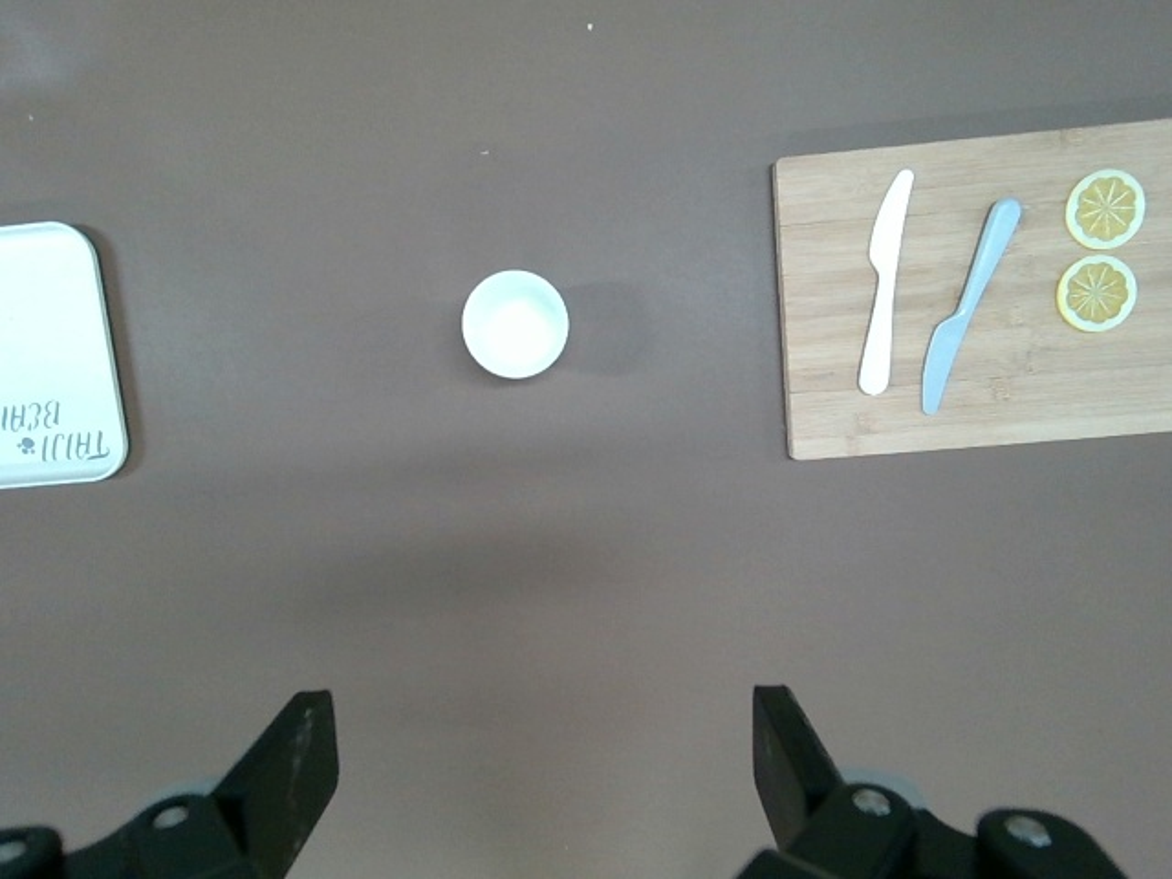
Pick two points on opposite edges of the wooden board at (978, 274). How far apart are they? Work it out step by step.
Physical size ≈ 23.9 cm
Edge pixels: (968, 139), (992, 444)
Apparent size = √((992 − 968)² + (444 − 139)²) = 306 px
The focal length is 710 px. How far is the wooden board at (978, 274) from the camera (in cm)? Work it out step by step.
Depth = focal length × physical size / apparent size = 710 × 23.9 / 306 = 55.5 cm
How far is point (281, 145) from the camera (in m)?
0.58
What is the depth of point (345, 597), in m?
0.62
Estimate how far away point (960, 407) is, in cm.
56.7
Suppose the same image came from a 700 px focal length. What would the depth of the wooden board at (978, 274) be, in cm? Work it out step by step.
Depth = focal length × physical size / apparent size = 700 × 23.9 / 306 = 54.7 cm
